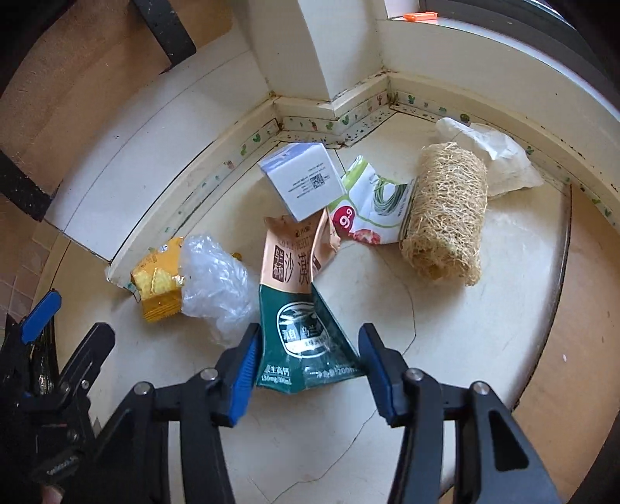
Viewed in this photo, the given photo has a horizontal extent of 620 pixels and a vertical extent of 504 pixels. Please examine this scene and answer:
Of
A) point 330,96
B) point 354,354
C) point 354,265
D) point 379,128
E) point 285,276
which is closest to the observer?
point 354,354

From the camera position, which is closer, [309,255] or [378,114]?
[309,255]

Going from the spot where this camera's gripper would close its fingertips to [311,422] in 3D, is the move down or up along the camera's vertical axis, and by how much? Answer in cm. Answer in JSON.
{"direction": "down", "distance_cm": 5.7}

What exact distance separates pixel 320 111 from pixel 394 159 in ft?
0.270

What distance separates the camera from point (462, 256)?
0.327 ft

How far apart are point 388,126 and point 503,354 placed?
226mm

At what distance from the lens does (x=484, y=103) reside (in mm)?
144

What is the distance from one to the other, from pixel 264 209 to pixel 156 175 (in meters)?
0.118

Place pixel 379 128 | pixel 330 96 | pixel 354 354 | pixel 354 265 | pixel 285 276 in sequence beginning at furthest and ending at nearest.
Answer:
pixel 379 128 → pixel 330 96 → pixel 354 265 → pixel 285 276 → pixel 354 354

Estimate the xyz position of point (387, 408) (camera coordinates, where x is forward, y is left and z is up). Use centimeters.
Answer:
(6.7, -2.6, -4.8)

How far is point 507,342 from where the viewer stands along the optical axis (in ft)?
0.342

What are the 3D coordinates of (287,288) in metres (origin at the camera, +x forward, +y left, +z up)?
(0.122, 0.012, -0.011)

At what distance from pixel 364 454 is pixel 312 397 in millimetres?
49

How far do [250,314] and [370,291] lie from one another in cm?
7.5

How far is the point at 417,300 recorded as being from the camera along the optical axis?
5.29 inches

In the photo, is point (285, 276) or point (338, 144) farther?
point (338, 144)

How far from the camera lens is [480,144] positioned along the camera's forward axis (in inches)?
4.83

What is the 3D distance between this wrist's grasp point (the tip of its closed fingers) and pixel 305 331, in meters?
0.020

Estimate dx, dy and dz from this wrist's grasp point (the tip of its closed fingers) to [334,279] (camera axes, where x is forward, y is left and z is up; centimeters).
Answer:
(2.6, -1.5, 2.8)

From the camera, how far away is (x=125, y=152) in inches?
5.70

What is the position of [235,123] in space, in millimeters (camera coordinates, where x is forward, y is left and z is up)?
(215, 81, 154)

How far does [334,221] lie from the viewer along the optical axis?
0.504ft

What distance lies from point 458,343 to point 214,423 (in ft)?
0.430

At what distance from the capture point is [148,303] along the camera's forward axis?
14.9 cm

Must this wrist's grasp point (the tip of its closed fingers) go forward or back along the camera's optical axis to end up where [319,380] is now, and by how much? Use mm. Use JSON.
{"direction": "back", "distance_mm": 35}

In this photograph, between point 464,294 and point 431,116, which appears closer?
point 464,294

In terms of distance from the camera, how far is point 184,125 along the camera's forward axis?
6.90 inches
